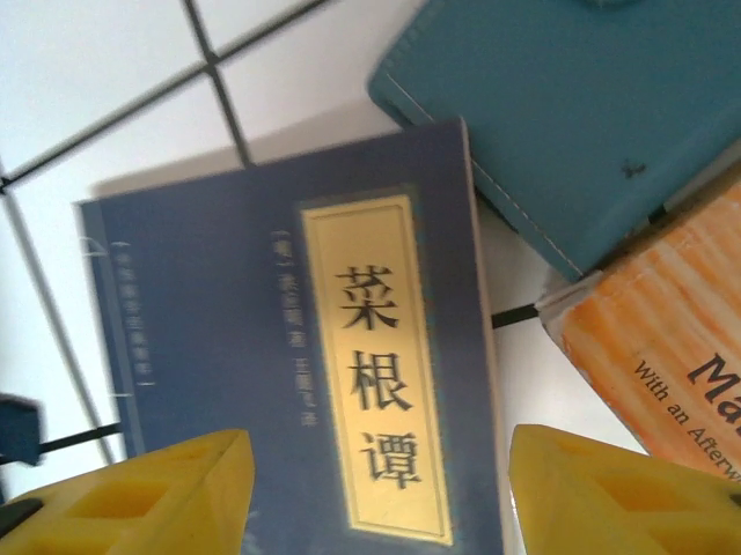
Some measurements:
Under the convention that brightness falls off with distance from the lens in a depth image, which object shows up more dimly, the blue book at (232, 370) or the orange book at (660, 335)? The blue book.
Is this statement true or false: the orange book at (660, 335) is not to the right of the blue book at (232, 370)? False.
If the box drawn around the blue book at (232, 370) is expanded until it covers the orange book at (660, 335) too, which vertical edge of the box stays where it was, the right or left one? Left.
